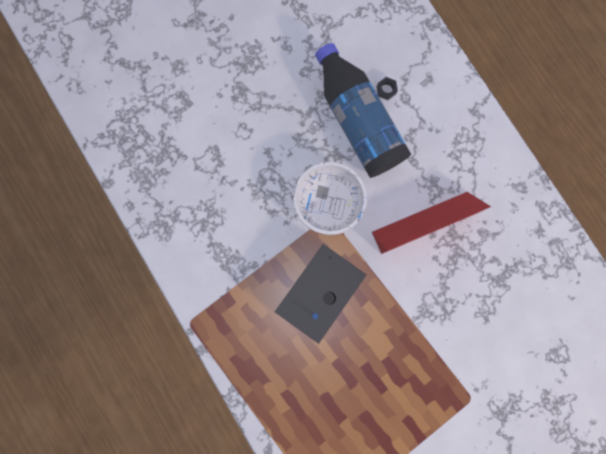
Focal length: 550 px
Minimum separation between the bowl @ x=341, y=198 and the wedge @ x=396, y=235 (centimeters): 3
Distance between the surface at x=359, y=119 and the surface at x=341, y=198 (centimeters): 11
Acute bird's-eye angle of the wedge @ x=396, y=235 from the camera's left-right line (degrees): 23
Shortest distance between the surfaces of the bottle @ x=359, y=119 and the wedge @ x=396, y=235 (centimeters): 7
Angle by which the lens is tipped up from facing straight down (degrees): 8
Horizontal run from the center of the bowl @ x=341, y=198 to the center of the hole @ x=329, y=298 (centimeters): 13
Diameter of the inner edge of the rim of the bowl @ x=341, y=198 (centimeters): 8
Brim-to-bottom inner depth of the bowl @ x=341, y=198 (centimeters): 3
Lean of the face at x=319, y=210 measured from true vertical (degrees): 90
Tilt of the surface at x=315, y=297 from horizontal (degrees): 0
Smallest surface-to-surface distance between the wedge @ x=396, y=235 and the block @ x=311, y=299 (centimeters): 4
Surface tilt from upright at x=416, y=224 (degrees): 32
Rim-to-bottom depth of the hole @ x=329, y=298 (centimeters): 3
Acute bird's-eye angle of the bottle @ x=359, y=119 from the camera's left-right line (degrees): 62
